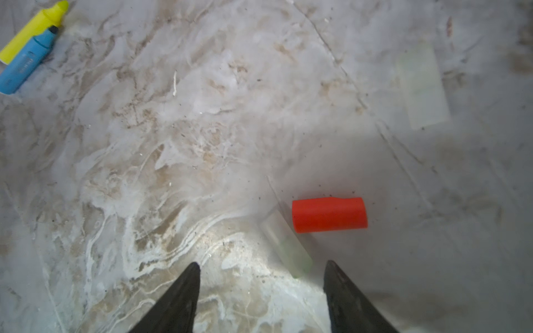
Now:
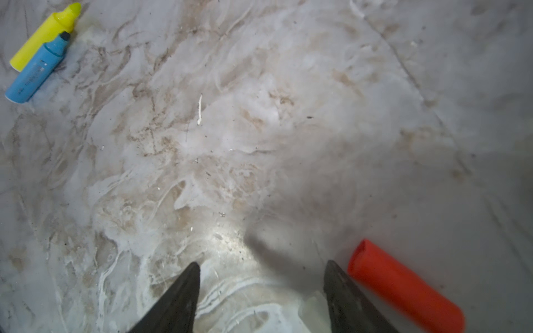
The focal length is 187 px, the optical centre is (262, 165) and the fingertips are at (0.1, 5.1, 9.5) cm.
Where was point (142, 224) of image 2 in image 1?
[127, 188]
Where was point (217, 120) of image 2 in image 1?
[189, 90]
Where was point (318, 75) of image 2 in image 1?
[264, 48]
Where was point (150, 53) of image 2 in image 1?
[131, 41]
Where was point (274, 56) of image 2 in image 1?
[232, 36]
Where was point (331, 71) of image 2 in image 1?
[273, 44]
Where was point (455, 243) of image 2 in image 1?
[359, 158]
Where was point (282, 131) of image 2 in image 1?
[239, 93]
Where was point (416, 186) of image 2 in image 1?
[333, 121]
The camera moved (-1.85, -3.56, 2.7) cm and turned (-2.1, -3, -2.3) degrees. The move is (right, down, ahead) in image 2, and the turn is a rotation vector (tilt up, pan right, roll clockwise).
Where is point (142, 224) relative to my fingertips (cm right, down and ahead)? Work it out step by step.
In image 1: (127, 188)
Lens distortion: small
With the camera's turn undone = (127, 188) rotated by (2.1, 3, 2.3) degrees = (141, 175)
Disparity in y = 175 - 224 = -49 px
Pixels from centre = 175 - 165 = 10 px
Depth = (focal length * move down - pixels from centre * move ahead) / disparity = (187 * (-3.56) - 10 * 2.7) / (-49) = (-665.72 - 27) / (-49) = -692.72 / (-49) = 14.1 cm
Right of the camera: about -9.1 cm
Down from the camera: about 4.2 cm
Offset = (right, down, depth) - fingertips = (-9.1, 4.2, 14.1) - (0.1, 5.1, 9.5) = (-9.2, -0.9, 4.6) cm
Would the fingertips close on that exact spot? no
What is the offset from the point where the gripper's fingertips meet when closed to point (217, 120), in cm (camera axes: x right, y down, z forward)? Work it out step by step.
In image 1: (189, 90)
Lens distortion: small
With the camera's turn undone = (189, 90) rotated by (2.1, 3, 2.3) degrees = (202, 81)
Disparity in y = 81 - 120 = -39 px
Pixels from centre = 81 - 165 = -84 px
Depth = (focal length * move down - pixels from centre * move ahead) / disparity = (187 * (-3.56) - (-84) * 2.7) / (-39) = (-665.72 - (-226.8)) / (-39) = -438.92 / (-39) = 11.3 cm
Right of the camera = (x - centre x) * depth / focal length = (217 - 262) * 11.3 / 187 = -2.7 cm
Down from the camera = (y - centre y) * depth / focal length = (120 - 165) * 11.3 / 187 = -2.7 cm
Offset = (right, down, depth) - fingertips = (-2.7, -2.7, 11.3) - (0.1, 5.1, 9.5) = (-2.8, -7.8, 1.8) cm
Would the fingertips close on that exact spot? no
